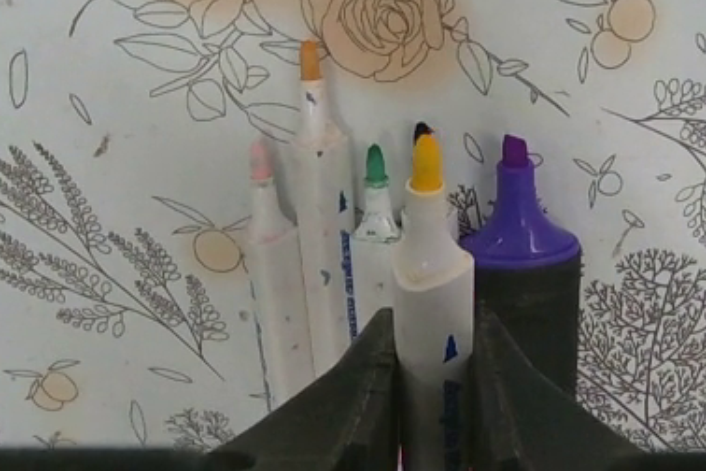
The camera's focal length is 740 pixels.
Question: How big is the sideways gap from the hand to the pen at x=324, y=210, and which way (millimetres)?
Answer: From here, 24 millimetres to the left.

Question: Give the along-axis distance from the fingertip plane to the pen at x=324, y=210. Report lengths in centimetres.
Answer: Still 2.2 centimetres.

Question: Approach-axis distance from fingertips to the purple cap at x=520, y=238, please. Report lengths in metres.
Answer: Around 0.018 metres to go.

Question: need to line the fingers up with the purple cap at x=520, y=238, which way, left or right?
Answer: That's right.

